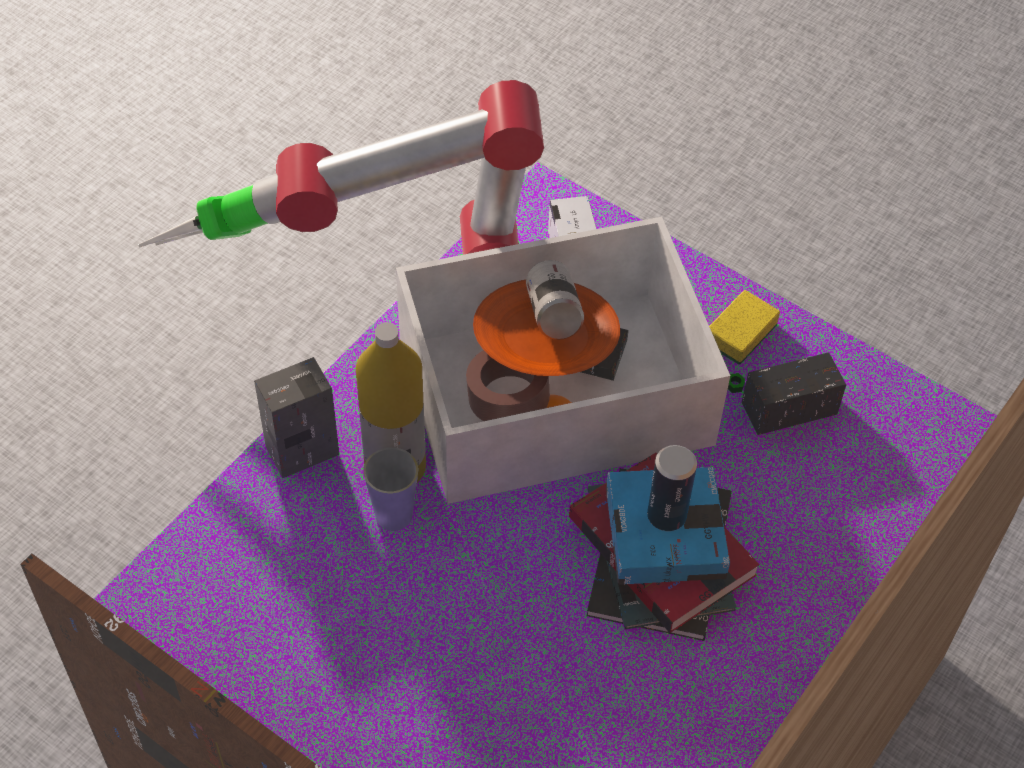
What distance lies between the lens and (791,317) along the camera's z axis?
8.463ft

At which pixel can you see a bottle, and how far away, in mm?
(391, 396), 2195 mm

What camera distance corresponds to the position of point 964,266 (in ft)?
11.68

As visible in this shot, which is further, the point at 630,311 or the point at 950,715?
the point at 950,715

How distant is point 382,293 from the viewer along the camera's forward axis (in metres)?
3.48

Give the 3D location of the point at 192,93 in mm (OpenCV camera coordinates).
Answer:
(-726, -660, 3818)

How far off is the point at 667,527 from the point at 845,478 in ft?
1.09

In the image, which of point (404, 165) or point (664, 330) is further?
point (664, 330)

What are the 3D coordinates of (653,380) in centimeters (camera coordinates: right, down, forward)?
(21.0, -0.5, 250.0)

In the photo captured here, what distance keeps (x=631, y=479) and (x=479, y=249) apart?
0.43 metres

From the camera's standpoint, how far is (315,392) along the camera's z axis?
7.470ft

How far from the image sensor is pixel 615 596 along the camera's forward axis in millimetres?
2269

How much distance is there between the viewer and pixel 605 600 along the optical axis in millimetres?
2265

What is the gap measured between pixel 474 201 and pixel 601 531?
1.715 ft

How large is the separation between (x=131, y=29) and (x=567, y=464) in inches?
81.57

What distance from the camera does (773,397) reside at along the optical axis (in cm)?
239.6

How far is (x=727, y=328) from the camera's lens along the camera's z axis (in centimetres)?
252.1

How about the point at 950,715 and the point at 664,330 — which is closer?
the point at 664,330
